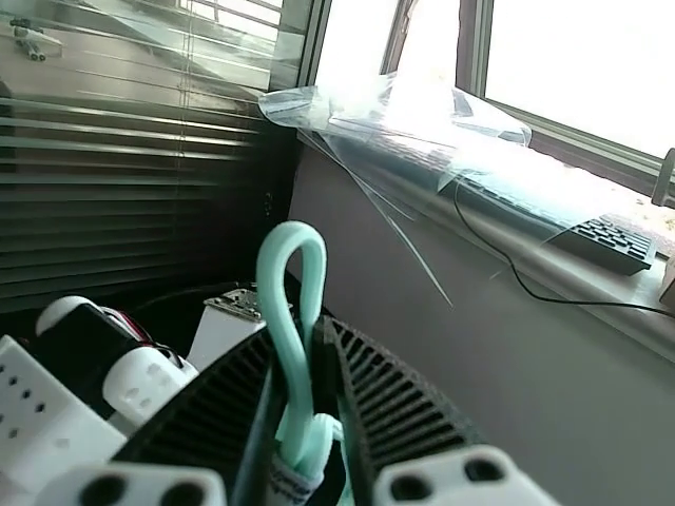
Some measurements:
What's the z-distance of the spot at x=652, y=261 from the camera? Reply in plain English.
0.420 metres.
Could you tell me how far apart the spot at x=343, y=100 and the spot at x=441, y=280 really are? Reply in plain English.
0.282 metres or so.
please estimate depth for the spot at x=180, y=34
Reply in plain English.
Roughly 0.574 metres.
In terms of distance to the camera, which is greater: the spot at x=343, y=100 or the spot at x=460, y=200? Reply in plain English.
It's the spot at x=343, y=100.
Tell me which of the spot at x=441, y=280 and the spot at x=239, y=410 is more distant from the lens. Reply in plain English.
My answer is the spot at x=441, y=280.
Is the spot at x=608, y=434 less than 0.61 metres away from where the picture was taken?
yes
